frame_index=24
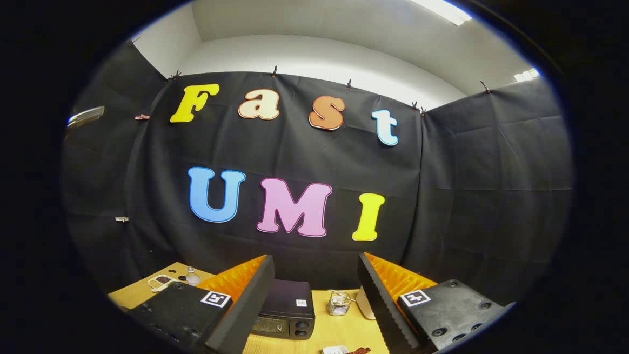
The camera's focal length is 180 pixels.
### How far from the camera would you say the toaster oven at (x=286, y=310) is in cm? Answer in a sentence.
I'd estimate 33.2 centimeters.

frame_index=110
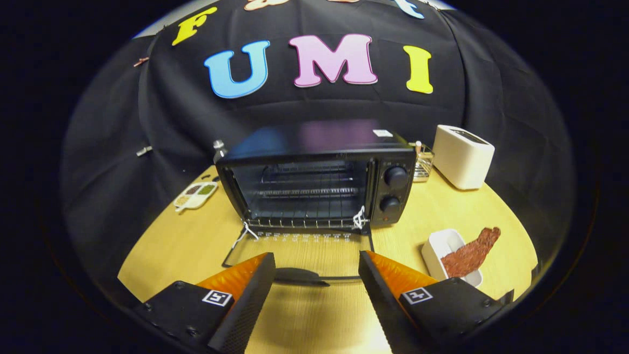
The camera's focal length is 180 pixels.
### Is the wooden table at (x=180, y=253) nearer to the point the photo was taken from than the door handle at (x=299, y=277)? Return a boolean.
false

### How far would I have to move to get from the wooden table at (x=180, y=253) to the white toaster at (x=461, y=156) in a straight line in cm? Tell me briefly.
Roughly 78.2 centimeters in a straight line.

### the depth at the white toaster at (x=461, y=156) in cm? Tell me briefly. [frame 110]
About 36.5 centimeters from the camera.

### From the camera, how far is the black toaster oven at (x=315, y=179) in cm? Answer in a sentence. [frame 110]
Its depth is about 43.4 centimeters.

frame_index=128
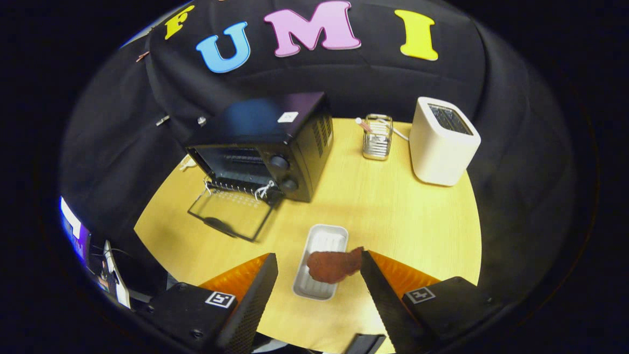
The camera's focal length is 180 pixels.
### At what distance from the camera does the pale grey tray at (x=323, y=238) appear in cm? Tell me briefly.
30.6 centimeters, roughly.

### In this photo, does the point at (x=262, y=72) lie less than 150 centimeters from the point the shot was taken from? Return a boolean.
true

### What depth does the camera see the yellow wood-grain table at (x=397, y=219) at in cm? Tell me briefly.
Depth: 32.5 centimeters.

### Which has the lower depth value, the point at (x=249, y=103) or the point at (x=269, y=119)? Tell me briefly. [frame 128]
The point at (x=269, y=119), I think.

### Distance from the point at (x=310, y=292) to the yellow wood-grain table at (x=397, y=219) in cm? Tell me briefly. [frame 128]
Close to 23.2 centimeters.

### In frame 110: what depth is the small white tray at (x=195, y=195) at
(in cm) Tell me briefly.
Around 47.8 centimeters.

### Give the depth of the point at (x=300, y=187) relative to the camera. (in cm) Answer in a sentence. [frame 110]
It's 42.2 centimeters away.

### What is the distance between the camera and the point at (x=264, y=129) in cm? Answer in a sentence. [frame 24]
The camera is 87.7 centimeters from the point at (x=264, y=129).

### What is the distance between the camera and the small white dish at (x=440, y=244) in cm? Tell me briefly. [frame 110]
23.3 centimeters or so.

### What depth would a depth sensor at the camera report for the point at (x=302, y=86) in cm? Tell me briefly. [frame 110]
Roughly 64.0 centimeters from the viewpoint.

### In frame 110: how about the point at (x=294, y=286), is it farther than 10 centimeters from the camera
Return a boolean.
true

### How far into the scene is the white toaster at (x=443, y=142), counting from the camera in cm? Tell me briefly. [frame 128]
Depth: 26.6 centimeters.

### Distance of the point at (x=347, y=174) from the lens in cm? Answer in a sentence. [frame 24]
It's roughly 91.6 centimeters from the lens.

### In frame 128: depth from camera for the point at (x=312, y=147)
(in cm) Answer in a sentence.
I'd estimate 35.5 centimeters.

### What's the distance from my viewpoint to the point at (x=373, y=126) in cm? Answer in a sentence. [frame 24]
That's 99.6 centimeters.

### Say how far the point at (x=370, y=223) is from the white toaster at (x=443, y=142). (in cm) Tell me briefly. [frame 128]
Looks like 23.7 centimeters.

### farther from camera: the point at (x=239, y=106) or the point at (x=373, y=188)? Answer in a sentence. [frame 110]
The point at (x=239, y=106) is more distant.

